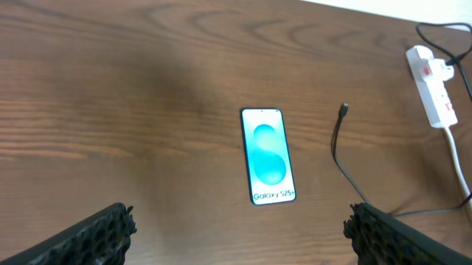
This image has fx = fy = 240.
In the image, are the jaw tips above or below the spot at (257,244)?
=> above
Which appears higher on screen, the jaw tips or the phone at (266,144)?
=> the phone at (266,144)
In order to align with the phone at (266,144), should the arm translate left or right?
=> right
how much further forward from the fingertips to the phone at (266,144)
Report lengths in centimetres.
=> 27.3
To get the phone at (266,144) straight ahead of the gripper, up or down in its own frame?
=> down
